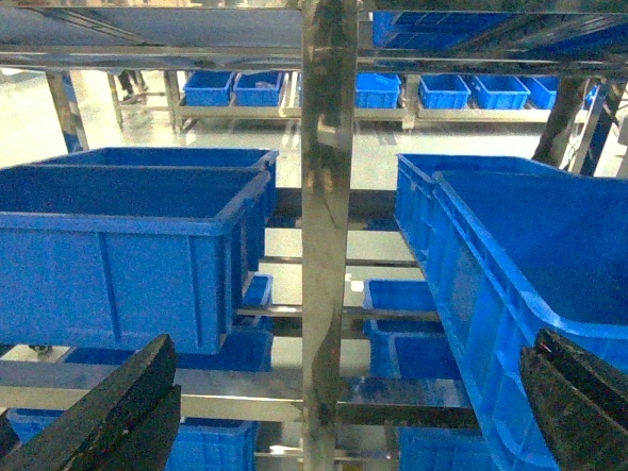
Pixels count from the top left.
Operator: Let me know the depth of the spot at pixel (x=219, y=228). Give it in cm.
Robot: 45.0 cm
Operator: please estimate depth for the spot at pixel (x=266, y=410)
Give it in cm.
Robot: 47.2 cm
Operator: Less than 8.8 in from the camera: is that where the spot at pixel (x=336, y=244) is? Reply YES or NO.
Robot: NO
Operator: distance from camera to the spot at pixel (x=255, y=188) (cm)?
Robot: 63.0 cm
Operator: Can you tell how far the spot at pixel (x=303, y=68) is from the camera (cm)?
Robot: 29.5 cm
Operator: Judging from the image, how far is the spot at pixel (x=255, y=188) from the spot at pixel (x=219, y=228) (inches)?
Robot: 7.5 in
